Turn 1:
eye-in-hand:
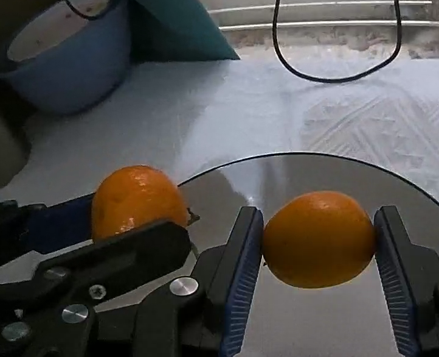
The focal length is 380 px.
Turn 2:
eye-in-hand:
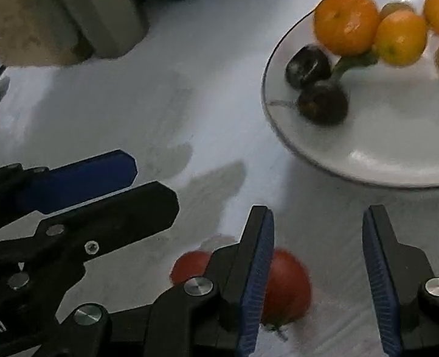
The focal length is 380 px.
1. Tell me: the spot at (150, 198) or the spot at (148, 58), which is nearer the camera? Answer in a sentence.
The nearer one is the spot at (150, 198).
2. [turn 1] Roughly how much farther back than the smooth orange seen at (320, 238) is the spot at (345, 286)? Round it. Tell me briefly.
Close to 2 in.
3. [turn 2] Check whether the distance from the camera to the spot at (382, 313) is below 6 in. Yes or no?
Yes
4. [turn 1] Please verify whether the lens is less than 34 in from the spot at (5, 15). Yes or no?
Yes
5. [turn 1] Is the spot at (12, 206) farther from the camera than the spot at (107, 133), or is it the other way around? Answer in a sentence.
The spot at (107, 133) is further away.
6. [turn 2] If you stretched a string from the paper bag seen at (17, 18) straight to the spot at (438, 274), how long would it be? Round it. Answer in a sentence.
My estimate is 19 in.
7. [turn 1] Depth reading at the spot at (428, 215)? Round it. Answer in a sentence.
I'd estimate 5 in.
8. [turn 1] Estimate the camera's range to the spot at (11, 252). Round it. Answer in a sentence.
The spot at (11, 252) sits about 6 in away.
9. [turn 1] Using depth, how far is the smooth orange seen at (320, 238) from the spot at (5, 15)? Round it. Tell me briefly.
Close to 16 in.
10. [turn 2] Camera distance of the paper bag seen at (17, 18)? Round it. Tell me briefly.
15 in.
